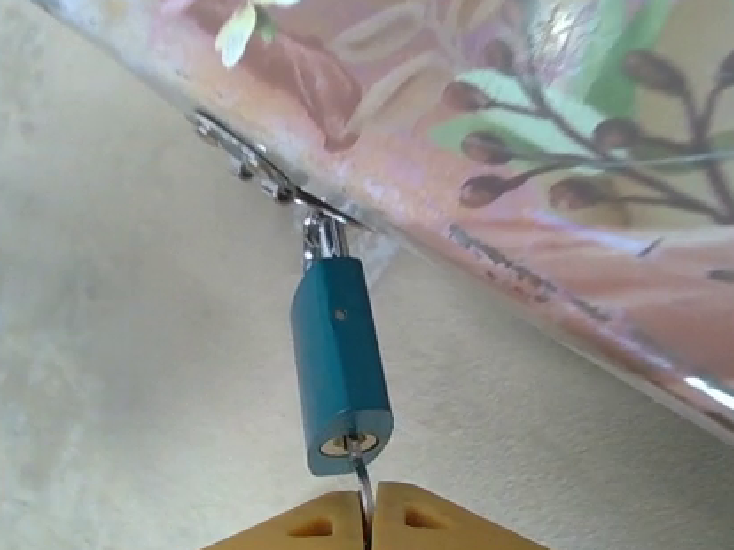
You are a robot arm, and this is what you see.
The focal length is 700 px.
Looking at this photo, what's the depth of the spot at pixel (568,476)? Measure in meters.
around 0.130 meters
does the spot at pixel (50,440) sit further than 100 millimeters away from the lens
yes
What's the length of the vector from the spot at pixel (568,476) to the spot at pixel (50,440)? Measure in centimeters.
around 19.7 centimeters
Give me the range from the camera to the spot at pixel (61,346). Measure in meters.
around 0.268 meters
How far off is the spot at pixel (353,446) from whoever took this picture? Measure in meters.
around 0.095 meters
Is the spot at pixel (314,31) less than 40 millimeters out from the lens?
no
